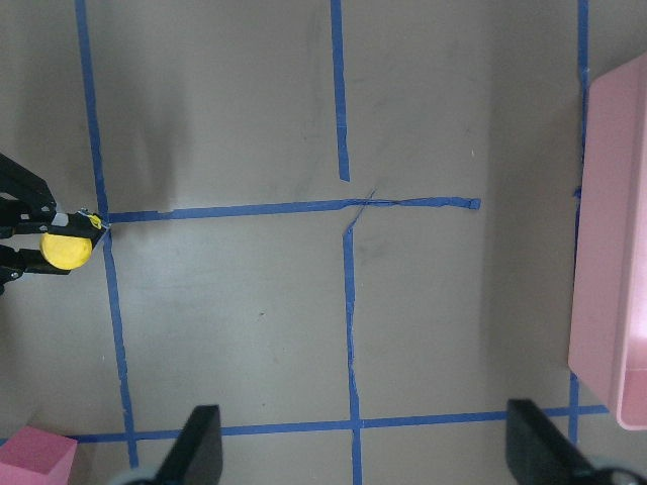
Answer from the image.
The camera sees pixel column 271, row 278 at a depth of 48.1 cm.
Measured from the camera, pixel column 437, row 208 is 47.2 cm away.
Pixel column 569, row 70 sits 45.2 cm from the camera.
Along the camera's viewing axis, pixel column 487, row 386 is 49.9 cm out.
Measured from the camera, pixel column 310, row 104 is 45.6 cm away.
